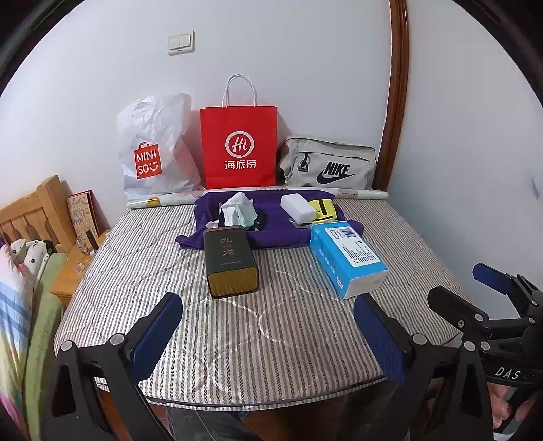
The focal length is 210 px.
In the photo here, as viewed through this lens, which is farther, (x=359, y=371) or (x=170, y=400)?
(x=359, y=371)

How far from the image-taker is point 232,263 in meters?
0.311

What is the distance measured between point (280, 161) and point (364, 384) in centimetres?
64.1

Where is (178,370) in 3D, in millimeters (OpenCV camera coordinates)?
(-123, 185, 222)

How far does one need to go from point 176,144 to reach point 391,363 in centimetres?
61.3

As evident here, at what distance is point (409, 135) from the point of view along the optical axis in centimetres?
60.7

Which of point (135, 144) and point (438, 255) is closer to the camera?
point (135, 144)

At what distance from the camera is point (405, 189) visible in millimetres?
695

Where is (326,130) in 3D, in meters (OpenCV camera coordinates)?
(0.217, -0.393, 0.688)

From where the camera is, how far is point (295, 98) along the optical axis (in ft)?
1.968

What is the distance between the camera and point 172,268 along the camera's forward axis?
14.91 inches

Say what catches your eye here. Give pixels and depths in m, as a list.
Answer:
- grey pouch (329, 166): 0.622 m
- red paper bag (239, 146): 0.576 m
- mattress (272, 322): 0.300 m
- dark tin (231, 261): 0.315 m
- plastic bag (156, 149): 0.482 m

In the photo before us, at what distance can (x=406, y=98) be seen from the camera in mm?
551

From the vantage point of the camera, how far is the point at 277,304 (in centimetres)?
32.8

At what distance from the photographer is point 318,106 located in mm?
626

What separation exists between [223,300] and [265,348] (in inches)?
4.23

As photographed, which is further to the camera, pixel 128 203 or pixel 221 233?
pixel 128 203

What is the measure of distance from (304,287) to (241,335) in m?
0.140
